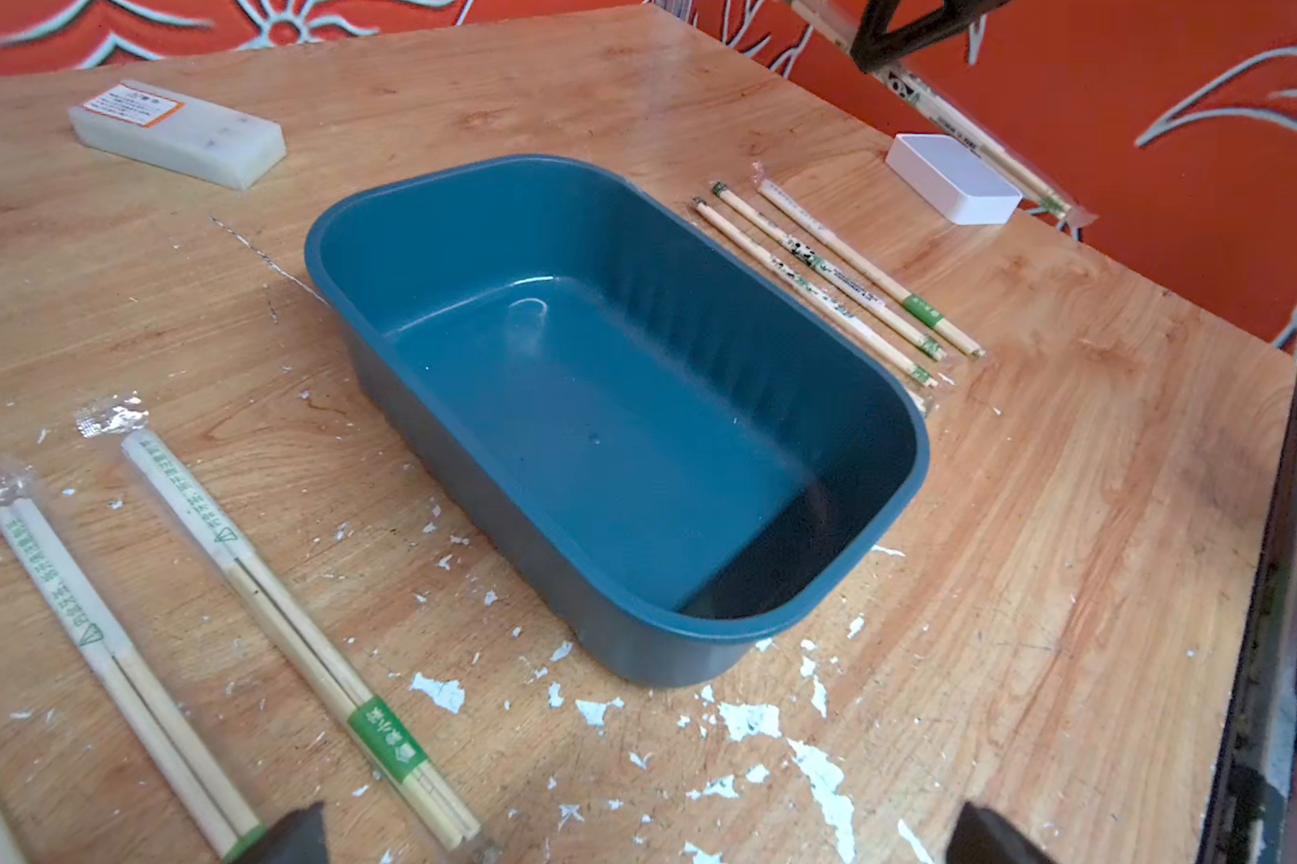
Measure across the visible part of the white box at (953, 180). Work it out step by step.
True size ≈ 11.7 cm
Edge pixels: (897, 135), (1004, 221)
Apparent size = sqrt((1004 - 897)^2 + (221 - 135)^2) = 137 px
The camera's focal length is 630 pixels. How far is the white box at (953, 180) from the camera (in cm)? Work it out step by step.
Depth = focal length * true size / apparent size = 630 * 11.7 / 137 = 53.8 cm
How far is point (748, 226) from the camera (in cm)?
44.7
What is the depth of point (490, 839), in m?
0.190
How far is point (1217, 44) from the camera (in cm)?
49.8
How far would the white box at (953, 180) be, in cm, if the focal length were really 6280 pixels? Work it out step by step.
Depth = focal length * true size / apparent size = 6280 * 11.7 / 137 = 536.3 cm
